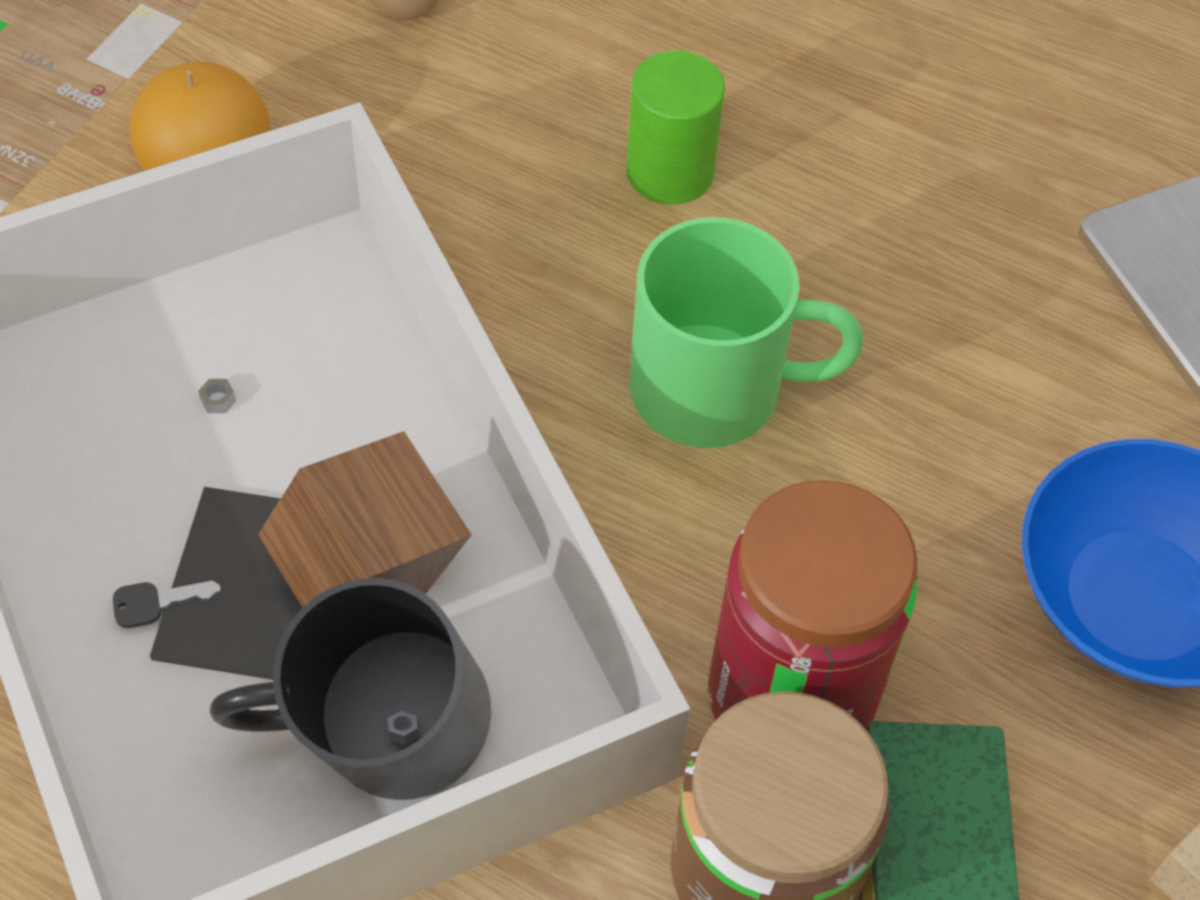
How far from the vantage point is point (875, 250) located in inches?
41.32

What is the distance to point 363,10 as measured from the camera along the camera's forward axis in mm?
1136

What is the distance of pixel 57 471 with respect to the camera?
952 millimetres

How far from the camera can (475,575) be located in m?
0.928

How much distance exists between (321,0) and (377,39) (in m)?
0.047

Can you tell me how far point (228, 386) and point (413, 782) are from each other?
9.97 inches

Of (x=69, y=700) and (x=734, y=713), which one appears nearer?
(x=734, y=713)

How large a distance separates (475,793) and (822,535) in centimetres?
17.9

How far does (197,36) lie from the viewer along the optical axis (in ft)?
3.673

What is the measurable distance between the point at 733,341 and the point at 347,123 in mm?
244

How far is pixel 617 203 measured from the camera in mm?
1061

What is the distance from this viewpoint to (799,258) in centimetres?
104.5

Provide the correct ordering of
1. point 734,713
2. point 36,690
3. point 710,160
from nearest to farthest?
point 734,713 < point 36,690 < point 710,160

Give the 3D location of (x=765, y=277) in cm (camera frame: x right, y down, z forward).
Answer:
(8.3, -8.7, 95.9)

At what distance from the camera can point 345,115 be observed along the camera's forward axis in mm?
990

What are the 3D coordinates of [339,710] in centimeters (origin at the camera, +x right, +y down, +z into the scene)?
(-11.9, 11.9, 87.4)

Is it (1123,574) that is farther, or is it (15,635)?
(1123,574)
